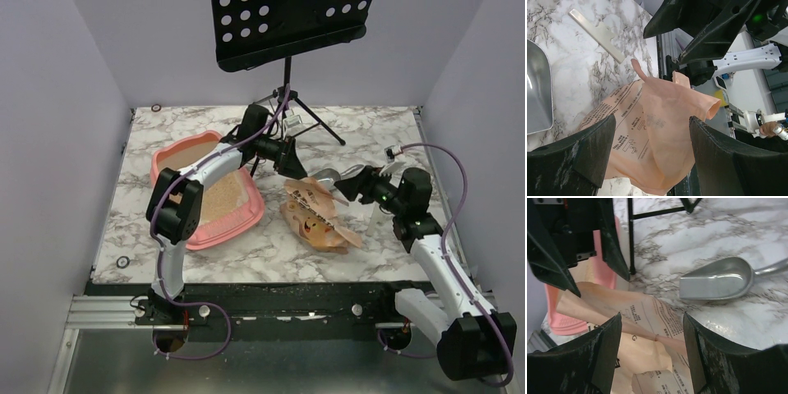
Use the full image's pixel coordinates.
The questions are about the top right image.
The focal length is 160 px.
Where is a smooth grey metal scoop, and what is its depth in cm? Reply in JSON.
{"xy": [537, 93], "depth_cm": 24.6}
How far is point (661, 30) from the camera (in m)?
0.221
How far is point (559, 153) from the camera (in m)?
0.067
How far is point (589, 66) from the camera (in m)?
0.334
